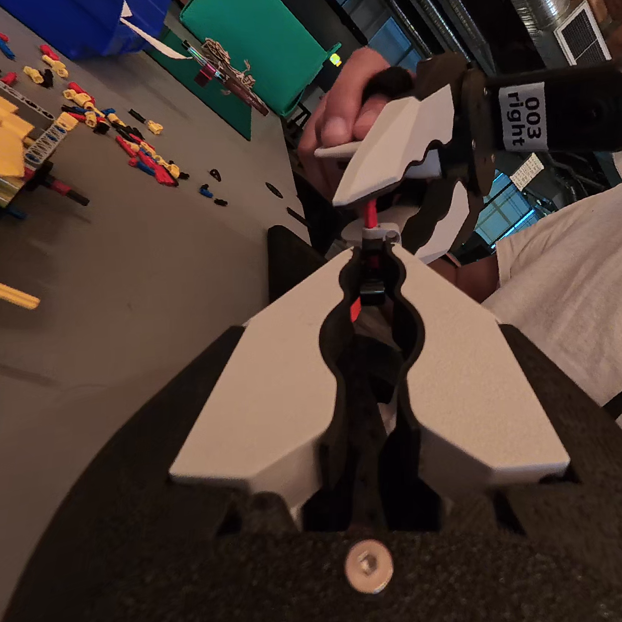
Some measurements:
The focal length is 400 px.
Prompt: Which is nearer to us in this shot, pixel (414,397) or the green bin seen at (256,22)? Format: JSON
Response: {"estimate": "pixel (414,397)"}

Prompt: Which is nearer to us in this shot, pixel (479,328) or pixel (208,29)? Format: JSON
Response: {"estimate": "pixel (479,328)"}

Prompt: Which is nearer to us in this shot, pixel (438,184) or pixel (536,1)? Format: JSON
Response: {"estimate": "pixel (438,184)"}

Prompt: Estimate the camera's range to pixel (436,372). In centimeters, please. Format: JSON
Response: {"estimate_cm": 8.0}

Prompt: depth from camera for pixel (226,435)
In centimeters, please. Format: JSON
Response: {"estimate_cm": 7.5}

